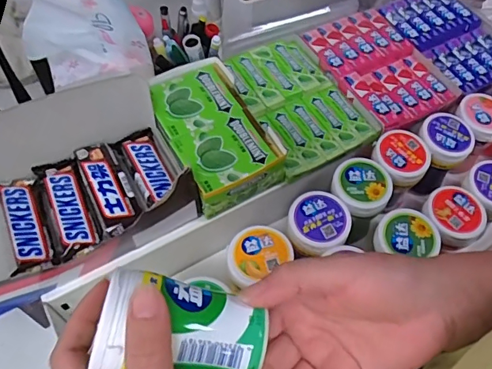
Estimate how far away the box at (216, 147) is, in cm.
41.9
